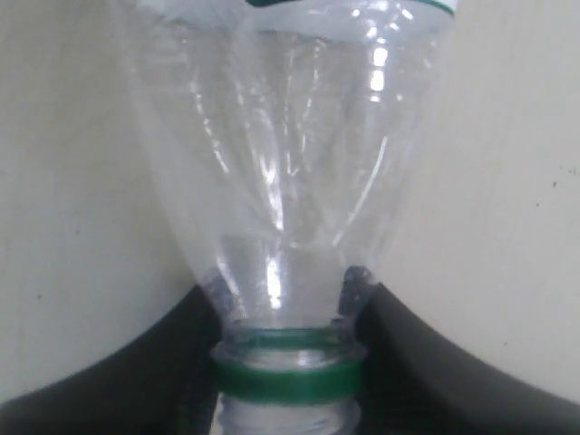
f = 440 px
Question: Identify the one closer to the camera: the spot at pixel (195, 334) or the spot at pixel (459, 259).
Answer: The spot at pixel (195, 334)

Question: what is distance of the spot at pixel (358, 52) to the camera
Answer: 5 in

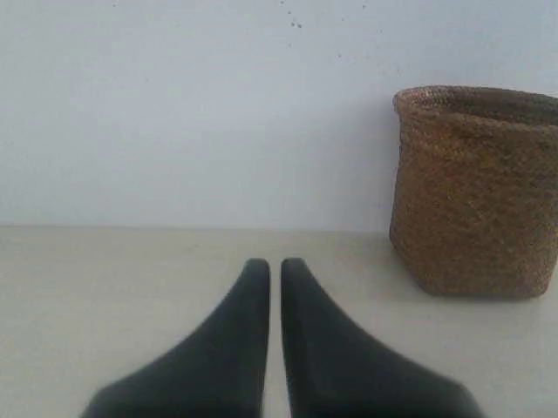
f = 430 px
Question: Identify the one closer to the camera: the spot at pixel (521, 252) or the spot at pixel (543, 157).
Answer: The spot at pixel (543, 157)

Question: what is distance of the spot at pixel (392, 337) to the camera
Answer: 18 in

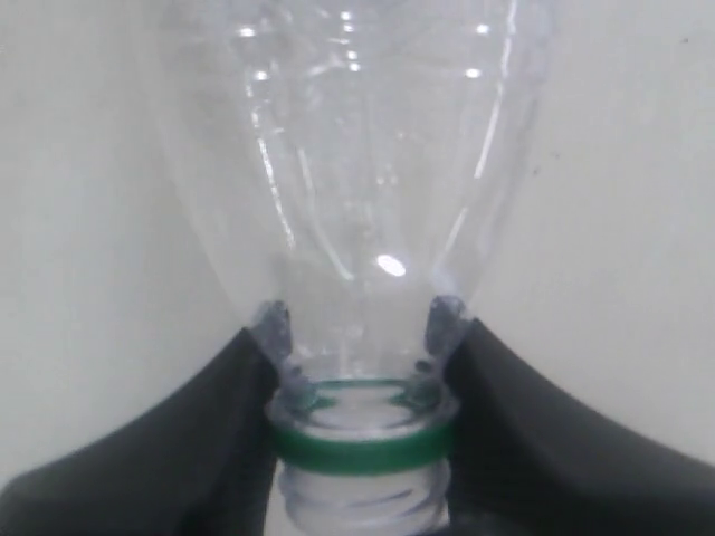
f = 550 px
Question: Identify the one closer to the camera: the spot at pixel (82, 246) or the spot at pixel (618, 329).
Answer: The spot at pixel (82, 246)

Question: what is distance of the spot at pixel (688, 93) to the camera
Answer: 6 in

